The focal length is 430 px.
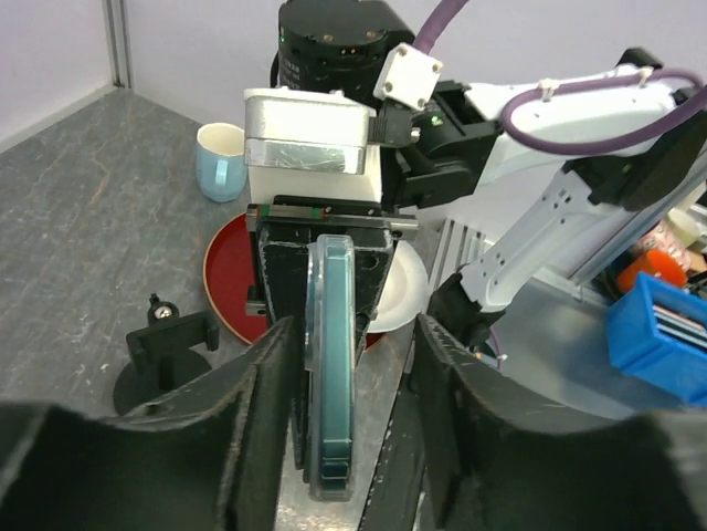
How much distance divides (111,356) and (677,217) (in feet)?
3.64

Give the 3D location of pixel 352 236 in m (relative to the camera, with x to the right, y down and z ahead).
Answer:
(-0.003, -0.013, 0.191)

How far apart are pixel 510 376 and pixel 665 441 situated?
0.70m

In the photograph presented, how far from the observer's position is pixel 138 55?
84.5 centimetres

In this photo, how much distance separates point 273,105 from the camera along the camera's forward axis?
0.470ft

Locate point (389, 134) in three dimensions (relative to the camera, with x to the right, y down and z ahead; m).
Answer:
(0.010, -0.047, 0.153)

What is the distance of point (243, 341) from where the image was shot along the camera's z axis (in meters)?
0.57

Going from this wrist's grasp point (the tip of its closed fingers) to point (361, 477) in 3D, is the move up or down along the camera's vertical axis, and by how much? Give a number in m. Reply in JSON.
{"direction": "down", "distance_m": 0.237}

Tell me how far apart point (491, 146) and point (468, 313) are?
1.009 feet

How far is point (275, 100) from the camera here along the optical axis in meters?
0.14

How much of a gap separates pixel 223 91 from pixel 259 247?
772 millimetres

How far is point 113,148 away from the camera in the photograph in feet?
2.43

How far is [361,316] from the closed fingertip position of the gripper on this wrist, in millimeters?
59

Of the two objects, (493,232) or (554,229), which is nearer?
(554,229)

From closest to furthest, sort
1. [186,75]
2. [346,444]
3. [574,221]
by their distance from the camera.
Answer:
[346,444] < [574,221] < [186,75]

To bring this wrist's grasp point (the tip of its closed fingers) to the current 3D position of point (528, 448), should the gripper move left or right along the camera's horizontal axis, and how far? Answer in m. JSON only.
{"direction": "right", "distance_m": 0.019}

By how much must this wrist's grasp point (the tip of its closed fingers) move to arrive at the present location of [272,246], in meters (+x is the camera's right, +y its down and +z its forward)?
(-0.035, -0.027, 0.034)

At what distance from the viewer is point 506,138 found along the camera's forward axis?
0.29m

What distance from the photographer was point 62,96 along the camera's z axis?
0.78 m

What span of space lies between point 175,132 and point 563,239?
704 millimetres

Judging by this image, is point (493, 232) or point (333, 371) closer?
point (333, 371)

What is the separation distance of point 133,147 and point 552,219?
69.1 centimetres

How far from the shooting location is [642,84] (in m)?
0.34

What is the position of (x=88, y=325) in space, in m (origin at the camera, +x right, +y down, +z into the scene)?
(-0.341, 0.074, 0.539)

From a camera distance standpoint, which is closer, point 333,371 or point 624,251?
point 333,371

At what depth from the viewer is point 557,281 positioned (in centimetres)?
86.6

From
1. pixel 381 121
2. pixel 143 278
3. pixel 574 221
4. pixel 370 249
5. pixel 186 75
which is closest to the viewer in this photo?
pixel 381 121
